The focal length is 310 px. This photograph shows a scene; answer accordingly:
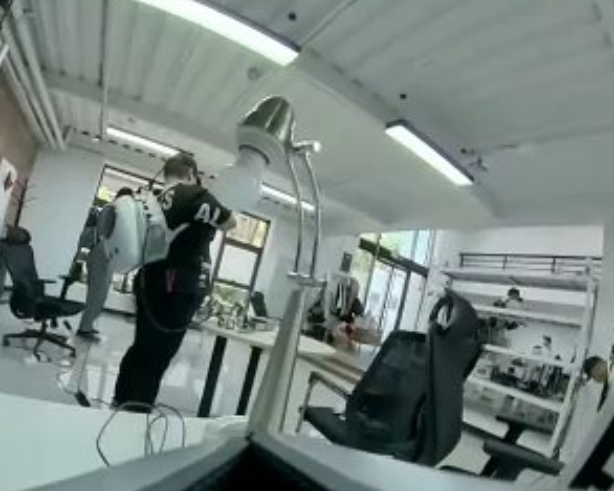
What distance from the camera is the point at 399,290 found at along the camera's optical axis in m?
4.948

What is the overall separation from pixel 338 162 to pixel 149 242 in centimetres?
313.9

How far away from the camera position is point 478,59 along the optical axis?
6.694ft

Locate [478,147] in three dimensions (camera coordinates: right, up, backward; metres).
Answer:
(1.745, 0.997, -3.066)

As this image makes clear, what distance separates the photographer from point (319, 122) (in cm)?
333.9

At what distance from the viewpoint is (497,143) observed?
9.538 feet

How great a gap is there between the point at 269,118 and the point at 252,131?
2.2 centimetres

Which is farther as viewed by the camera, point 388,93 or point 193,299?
point 388,93

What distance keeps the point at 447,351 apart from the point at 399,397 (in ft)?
1.351

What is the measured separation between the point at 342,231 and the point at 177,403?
3525mm

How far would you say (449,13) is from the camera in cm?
174.7

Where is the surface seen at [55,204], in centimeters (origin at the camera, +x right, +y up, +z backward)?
(-350.3, 67.0, -362.1)

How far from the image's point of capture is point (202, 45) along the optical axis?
2401 mm

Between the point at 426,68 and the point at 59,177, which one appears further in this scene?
the point at 59,177

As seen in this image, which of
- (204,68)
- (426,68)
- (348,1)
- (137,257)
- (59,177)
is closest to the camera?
(137,257)

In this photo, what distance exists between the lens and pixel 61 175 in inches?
145.02

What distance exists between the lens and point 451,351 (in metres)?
1.067

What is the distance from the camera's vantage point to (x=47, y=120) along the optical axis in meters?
3.085

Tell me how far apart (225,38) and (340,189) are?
2.926 meters

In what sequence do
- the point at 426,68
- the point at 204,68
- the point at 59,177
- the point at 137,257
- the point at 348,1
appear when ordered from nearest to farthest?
the point at 137,257 < the point at 348,1 < the point at 426,68 < the point at 204,68 < the point at 59,177

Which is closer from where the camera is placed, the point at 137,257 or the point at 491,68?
the point at 137,257

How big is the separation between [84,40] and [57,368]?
2.982 m

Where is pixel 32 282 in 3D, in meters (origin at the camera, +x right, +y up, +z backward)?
(-2.222, -0.255, -1.982)
